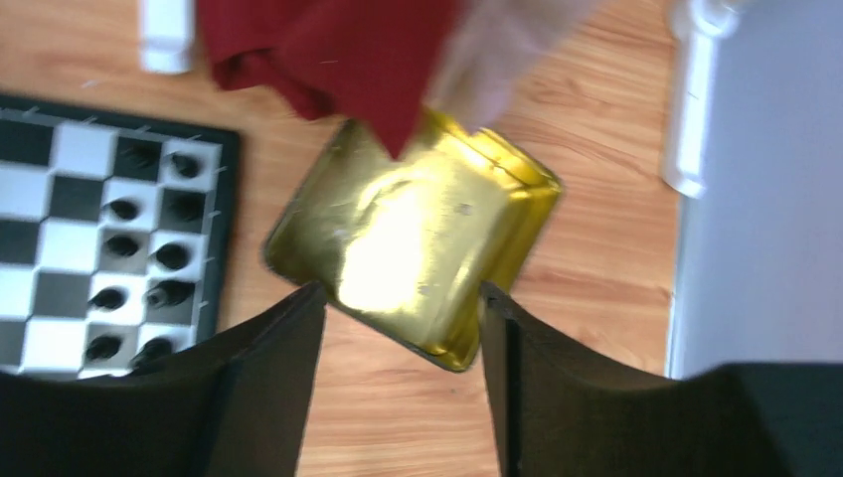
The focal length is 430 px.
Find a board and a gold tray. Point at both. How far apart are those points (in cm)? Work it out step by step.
Board: at (118, 181), depth ~ 28.3 cm
Gold tray: at (411, 228), depth ~ 35.3 cm
Offset in the image plane ~ 19.6 cm
Depth offset = 35.3 - 28.3 = 7.0 cm
Distance = sqrt(offset in the image plane**2 + depth offset**2) = sqrt(19.6**2 + 7.0**2) = 20.8 cm
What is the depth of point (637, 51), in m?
0.427
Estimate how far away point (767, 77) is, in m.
0.431
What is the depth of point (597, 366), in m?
0.076
